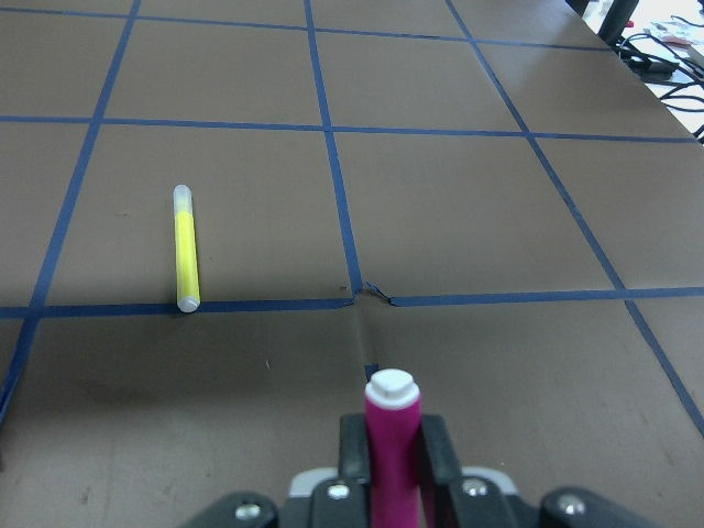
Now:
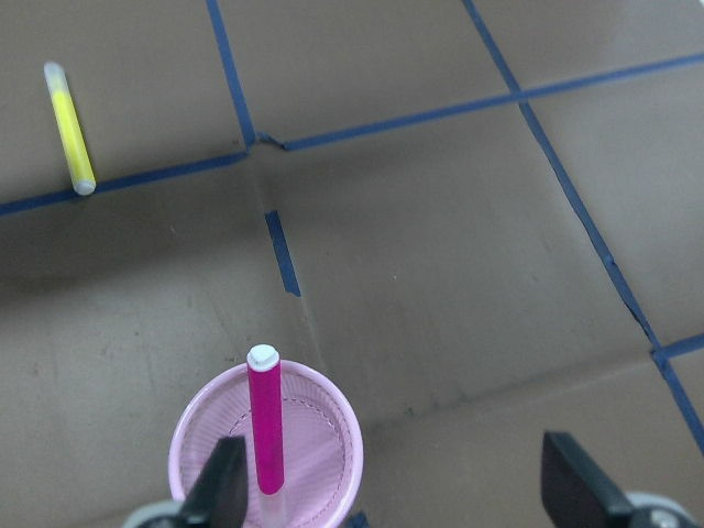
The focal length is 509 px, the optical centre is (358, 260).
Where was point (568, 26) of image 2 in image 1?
[666, 238]
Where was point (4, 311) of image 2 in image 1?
[71, 420]
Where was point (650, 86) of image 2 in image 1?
out of view
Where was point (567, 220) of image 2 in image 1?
[686, 432]
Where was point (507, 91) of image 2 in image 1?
[612, 288]
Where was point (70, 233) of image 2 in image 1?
[162, 348]
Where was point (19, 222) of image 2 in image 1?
[112, 327]
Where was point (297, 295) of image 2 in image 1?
hidden
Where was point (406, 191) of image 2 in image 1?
[513, 369]
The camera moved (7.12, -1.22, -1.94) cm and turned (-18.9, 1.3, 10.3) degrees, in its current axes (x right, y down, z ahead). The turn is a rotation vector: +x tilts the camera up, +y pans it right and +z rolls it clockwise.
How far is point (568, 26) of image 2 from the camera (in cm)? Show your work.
In image 1: (666, 238)
Lens distortion: small
Without the rotation = (666, 238) rotated by (18.9, -1.3, -10.3) degrees = (652, 3)
Shift in x = 652 - 568 = 84 px
Pixels from centre = 652 - 358 = 294 px
Depth = (focal length * move right - pixels from centre * move ahead) / shift = (509 * 7.12 - 294 * (-1.94)) / 84 = (3624.08 - (-570.36)) / 84 = 4194.44 / 84 = 49.9 cm
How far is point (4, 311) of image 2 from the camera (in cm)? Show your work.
In image 1: (71, 420)
Lens distortion: small
Without the rotation = (71, 420) rotated by (18.9, -1.3, -10.3) degrees = (91, 296)
Shift in x = 91 - 4 = 87 px
Pixels from centre = 91 - 358 = -267 px
Depth = (focal length * move right - pixels from centre * move ahead) / shift = (509 * 7.12 - (-267) * (-1.94)) / 87 = (3624.08 - 517.98) / 87 = 3106.1 / 87 = 35.7 cm
